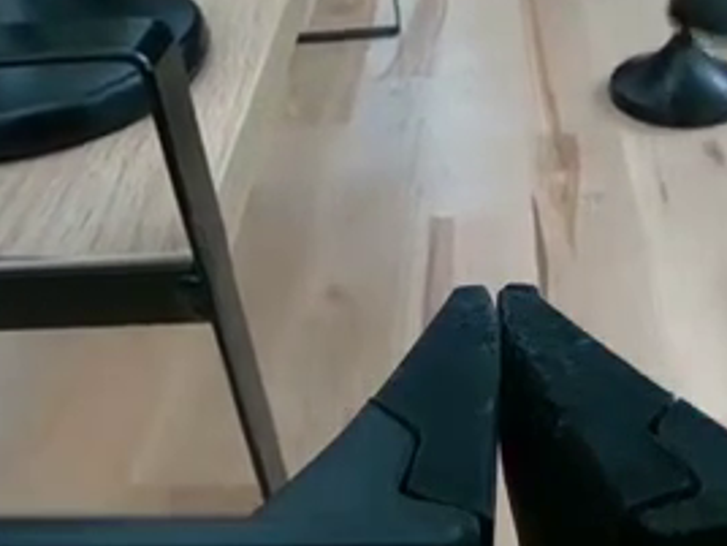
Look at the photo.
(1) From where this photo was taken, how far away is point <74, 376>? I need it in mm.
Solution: 325 mm
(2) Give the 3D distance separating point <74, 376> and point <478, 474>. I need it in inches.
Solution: 11.1 in
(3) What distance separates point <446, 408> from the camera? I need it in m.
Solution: 0.075 m
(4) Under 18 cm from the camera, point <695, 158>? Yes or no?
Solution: no
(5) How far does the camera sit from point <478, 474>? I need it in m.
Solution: 0.065 m
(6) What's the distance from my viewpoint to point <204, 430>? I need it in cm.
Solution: 29.9 cm
